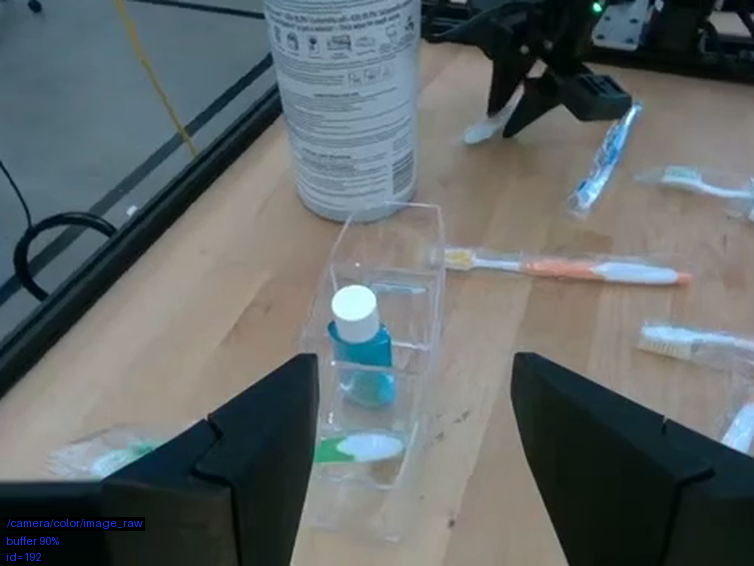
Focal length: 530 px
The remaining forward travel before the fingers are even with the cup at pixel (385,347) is 6.2 inches.
